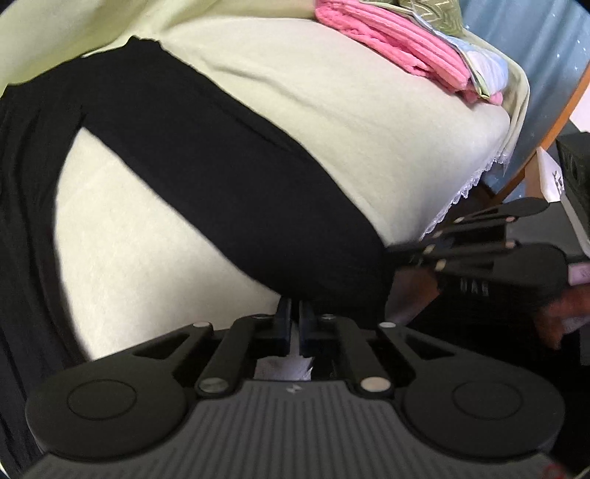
How far do you reckon the cushioned seat at pixel (350, 122) is from the point at (301, 263)?
0.185m.
Length of the straight line joining the point at (116, 96) and the point at (138, 239)?
0.192m.
What distance is the cushioned seat at pixel (350, 122) from the camera at?
0.278m.
What's the depth of the point at (147, 353) in this frame?
0.073m.
What's the distance to the point at (122, 97) from the camera position?
0.216m.
what depth is the point at (116, 96) at
0.216m.
From the camera, how far is the point at (448, 73)?
0.389m.
Estimate the distance from the camera to the point at (301, 263).
0.177m.
